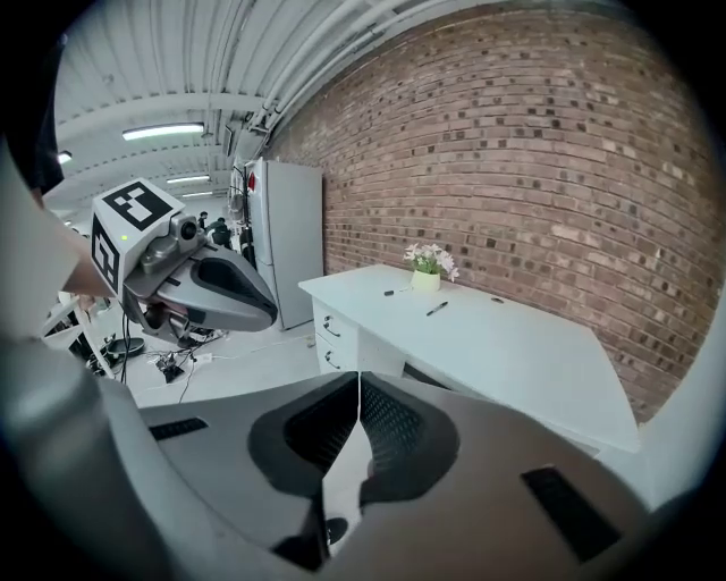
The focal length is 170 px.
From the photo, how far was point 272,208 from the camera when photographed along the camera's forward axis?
1.212 meters

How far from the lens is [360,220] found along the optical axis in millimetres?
1289

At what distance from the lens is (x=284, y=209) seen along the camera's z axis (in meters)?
1.278

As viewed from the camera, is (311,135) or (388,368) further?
(311,135)

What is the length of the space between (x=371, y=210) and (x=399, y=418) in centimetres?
127.8

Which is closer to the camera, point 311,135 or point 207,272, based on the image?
point 207,272

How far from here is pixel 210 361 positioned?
1.105 m

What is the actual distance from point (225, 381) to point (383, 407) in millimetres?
1473

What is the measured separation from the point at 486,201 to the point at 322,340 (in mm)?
1063

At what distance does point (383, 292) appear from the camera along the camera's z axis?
28.13 inches

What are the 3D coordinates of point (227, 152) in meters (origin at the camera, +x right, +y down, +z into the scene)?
(-2.753, -2.813, 2.434)

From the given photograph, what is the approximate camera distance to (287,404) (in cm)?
6.0

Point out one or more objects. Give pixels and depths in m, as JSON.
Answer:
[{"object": "drawers", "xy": [331, 330], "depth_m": 0.767}, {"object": "pen", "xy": [437, 309], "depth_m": 0.576}]

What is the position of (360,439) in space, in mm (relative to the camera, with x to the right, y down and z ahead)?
(-5, 809, 748)

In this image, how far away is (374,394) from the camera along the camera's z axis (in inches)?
3.34

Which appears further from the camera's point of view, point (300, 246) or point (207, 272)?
point (300, 246)

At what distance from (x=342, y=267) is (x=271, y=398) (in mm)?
1566

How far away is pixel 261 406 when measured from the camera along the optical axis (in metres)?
0.055
